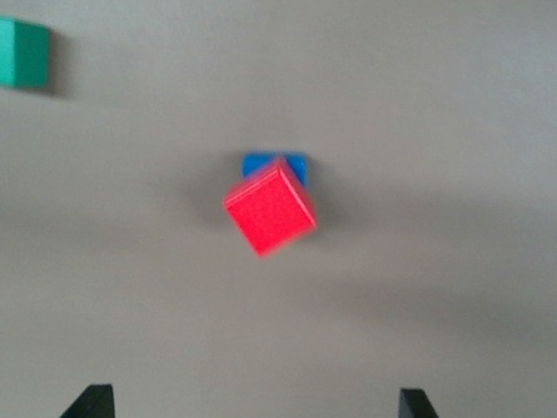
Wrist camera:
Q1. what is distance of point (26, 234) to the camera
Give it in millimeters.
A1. 455 mm, roughly.

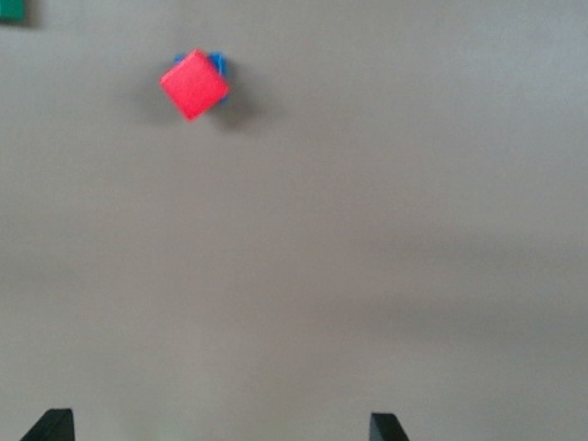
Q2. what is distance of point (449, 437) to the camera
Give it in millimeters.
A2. 706 mm, roughly.

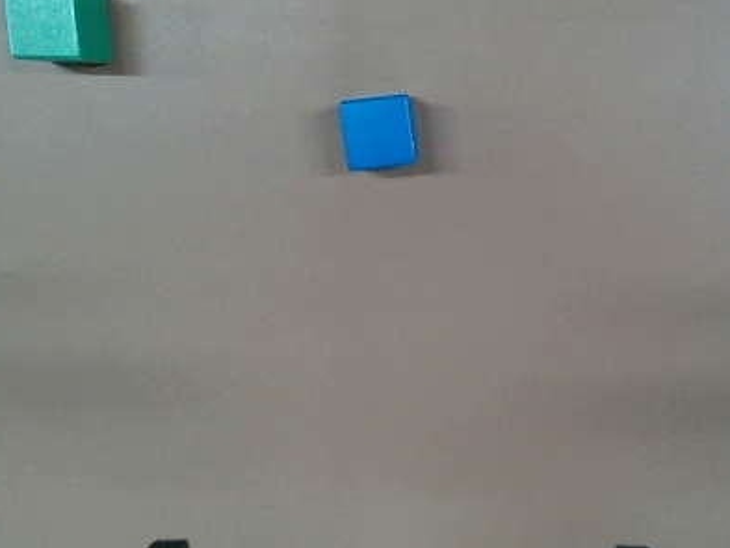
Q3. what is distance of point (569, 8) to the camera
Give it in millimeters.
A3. 529 mm, roughly.

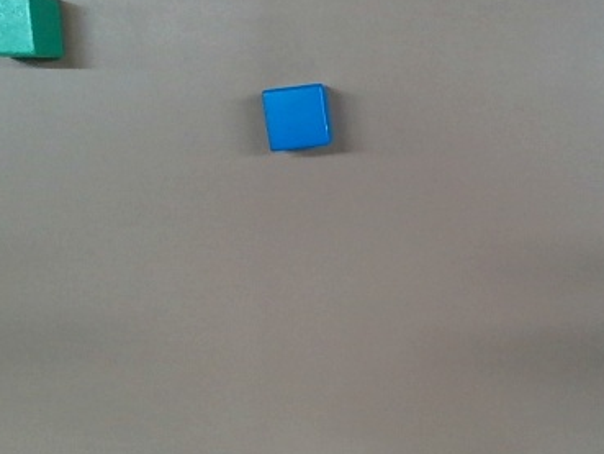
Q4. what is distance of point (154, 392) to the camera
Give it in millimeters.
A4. 638 mm, roughly.

